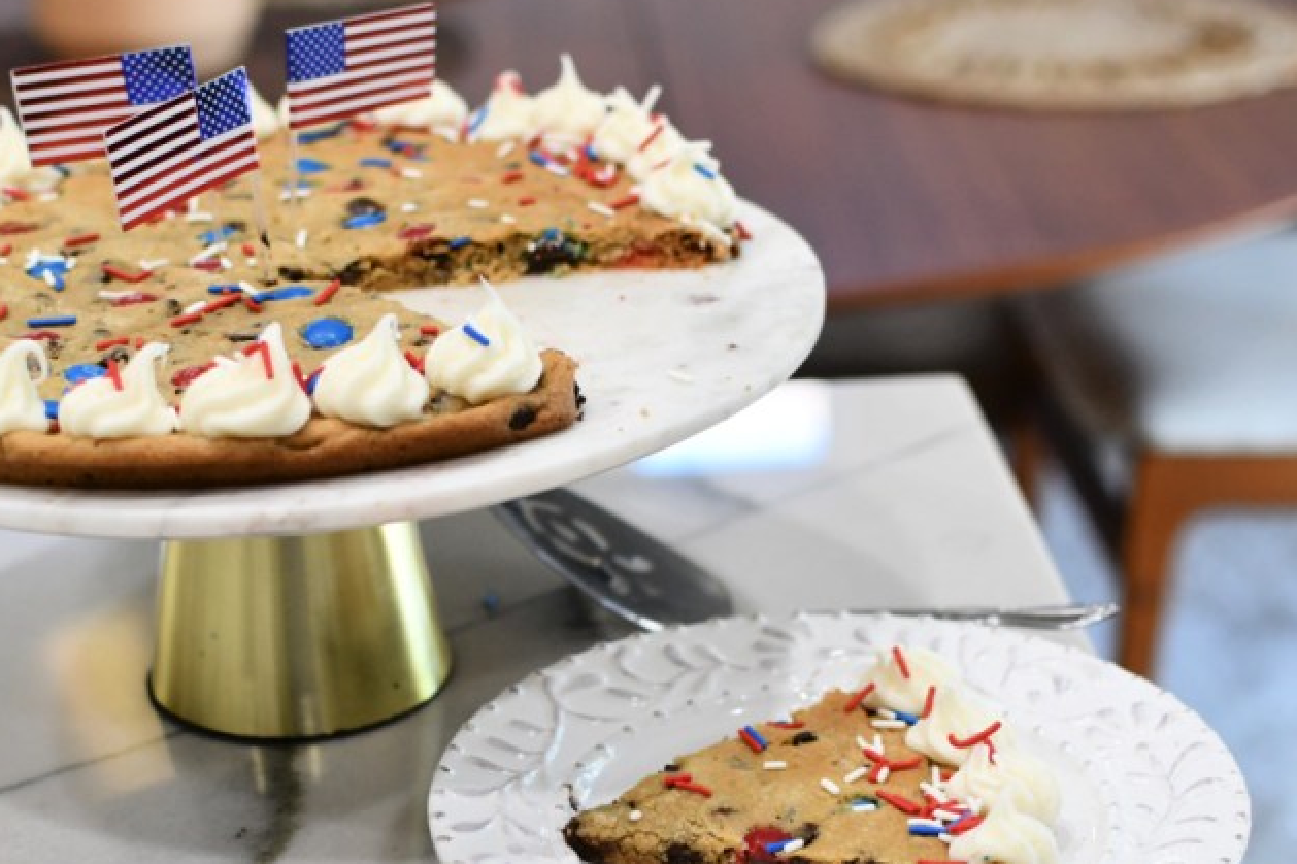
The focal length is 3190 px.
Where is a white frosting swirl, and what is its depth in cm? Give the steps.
Pixel: (248, 394)
Endpoints: (182, 419), (293, 378)
Span in pixels = √((293 − 182)² + (419 − 378)²) = 118 px
Actual span ≈ 3.3 cm
Depth = focal length × actual span / span in pixels = 3190 × 3.3 / 118 = 89.2 cm
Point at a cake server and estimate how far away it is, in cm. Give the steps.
Pixel: (681, 582)
Endpoints: (495, 514), (1114, 613)
Span in pixels = √((1114 − 495)² + (613 − 514)²) = 627 px
Actual span ≈ 20.8 cm
Depth = focal length × actual span / span in pixels = 3190 × 20.8 / 627 = 105.8 cm
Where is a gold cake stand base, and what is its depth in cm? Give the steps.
Pixel: (295, 634)
Endpoints: (155, 644), (436, 621)
Span in pixels = √((436 − 155)² + (644 − 621)²) = 282 px
Actual span ≈ 8.7 cm
Depth = focal length × actual span / span in pixels = 3190 × 8.7 / 282 = 98.4 cm
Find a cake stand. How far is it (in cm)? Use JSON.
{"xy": [353, 545], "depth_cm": 98.2}
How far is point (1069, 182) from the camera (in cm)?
145.2
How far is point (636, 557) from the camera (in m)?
1.067
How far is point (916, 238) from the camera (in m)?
1.391
